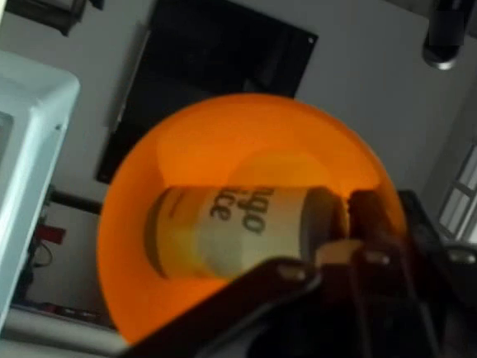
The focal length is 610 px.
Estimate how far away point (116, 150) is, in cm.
395.1
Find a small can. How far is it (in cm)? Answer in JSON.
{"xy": [218, 227], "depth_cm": 16.9}
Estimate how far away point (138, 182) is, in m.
0.179
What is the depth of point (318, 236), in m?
0.160
